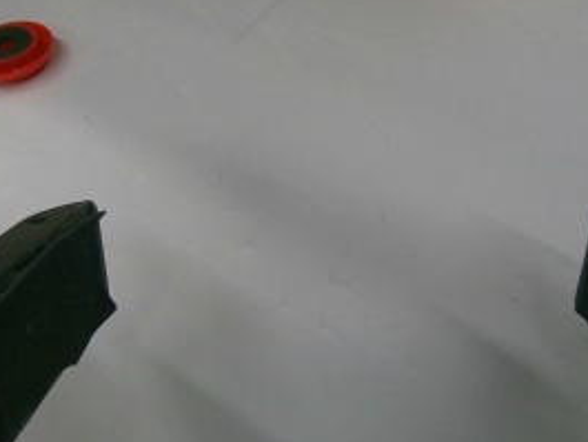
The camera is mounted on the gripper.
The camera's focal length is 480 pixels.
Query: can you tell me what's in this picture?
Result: it shows a mostly bare pale surface with soft shadows, a round red thing with a dark centre at the top left, and dark gripper jaws at the left and right edges.
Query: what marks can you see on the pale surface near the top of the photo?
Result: there are some faint thin lines that look like scratches or creases.
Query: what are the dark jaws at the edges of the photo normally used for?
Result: they're normally used for gripping and picking things up.
Query: Farther one, the surface at x=291, y=285 or the disc at x=7, y=49?
Result: the disc at x=7, y=49
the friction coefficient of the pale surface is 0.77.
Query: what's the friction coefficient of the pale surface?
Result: the pale surface has a friction coefficient of 0.77.
Query: Which is nearer to the camera, would you say: the surface at x=260, y=101 or the surface at x=387, y=416?
Result: the surface at x=387, y=416
